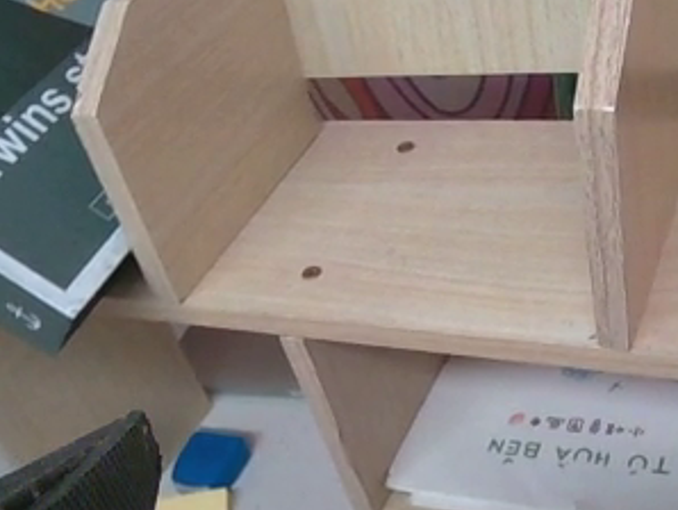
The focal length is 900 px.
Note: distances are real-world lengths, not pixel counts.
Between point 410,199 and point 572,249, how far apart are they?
0.086m

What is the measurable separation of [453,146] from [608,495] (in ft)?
0.564

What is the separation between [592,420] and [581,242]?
112mm

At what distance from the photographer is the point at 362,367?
1.303ft

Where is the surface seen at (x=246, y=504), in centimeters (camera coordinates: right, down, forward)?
(-6.2, 17.1, 61.5)

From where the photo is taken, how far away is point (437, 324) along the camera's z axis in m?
0.320

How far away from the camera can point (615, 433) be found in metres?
0.395

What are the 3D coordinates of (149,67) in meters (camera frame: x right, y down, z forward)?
(-0.069, -0.068, 0.349)

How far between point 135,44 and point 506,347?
6.77 inches

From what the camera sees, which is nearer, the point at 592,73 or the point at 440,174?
the point at 592,73

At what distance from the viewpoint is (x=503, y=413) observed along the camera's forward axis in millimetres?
427

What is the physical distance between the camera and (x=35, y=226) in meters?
0.356

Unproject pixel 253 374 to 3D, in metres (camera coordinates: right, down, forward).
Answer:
(-0.065, 0.094, 0.711)

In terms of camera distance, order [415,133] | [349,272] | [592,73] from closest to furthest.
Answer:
[592,73], [349,272], [415,133]

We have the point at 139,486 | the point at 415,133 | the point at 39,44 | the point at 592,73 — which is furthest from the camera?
the point at 415,133

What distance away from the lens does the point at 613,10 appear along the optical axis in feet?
0.798

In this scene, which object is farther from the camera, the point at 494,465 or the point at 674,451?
the point at 494,465

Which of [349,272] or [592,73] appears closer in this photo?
[592,73]

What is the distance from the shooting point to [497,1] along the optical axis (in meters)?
0.380

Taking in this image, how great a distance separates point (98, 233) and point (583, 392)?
9.04 inches

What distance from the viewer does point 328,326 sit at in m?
0.343

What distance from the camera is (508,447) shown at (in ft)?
1.346

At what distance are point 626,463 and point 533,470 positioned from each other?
0.042 meters
